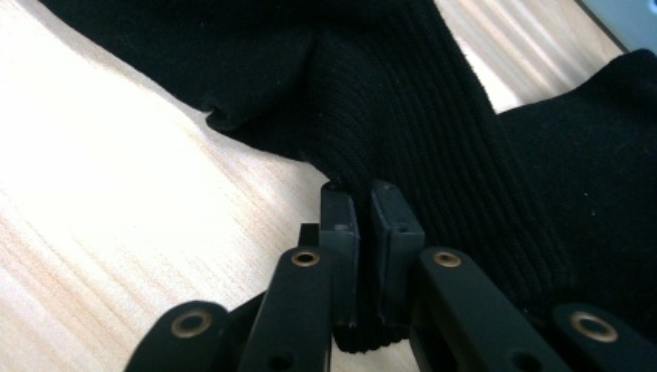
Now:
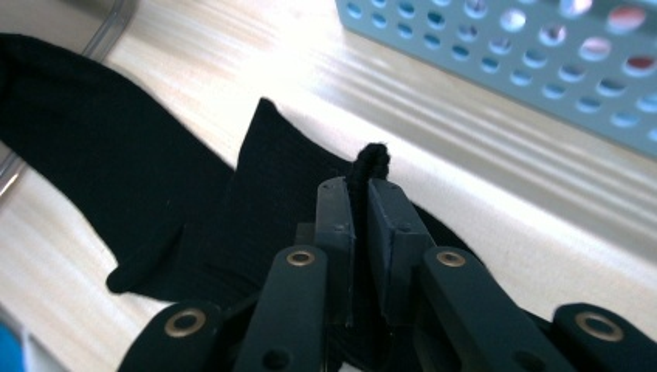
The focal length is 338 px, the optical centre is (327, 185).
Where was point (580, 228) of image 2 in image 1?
out of view
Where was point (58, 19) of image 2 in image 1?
out of view
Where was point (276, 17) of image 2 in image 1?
out of view
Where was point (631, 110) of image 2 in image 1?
out of view
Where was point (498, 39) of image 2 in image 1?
out of view
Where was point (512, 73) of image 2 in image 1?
out of view
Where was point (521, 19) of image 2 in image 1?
out of view
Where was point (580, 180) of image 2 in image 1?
out of view
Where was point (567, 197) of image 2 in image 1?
out of view
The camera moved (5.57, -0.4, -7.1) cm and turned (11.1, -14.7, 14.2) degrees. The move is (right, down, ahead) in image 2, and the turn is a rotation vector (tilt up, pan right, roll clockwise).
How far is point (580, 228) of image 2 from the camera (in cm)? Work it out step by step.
Same point in image 1: out of view, so can't triangulate
Estimated depth ≈ 15.6 cm
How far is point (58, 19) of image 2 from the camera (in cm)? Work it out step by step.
Same point in image 1: out of view, so can't triangulate
Estimated depth ≈ 24.4 cm
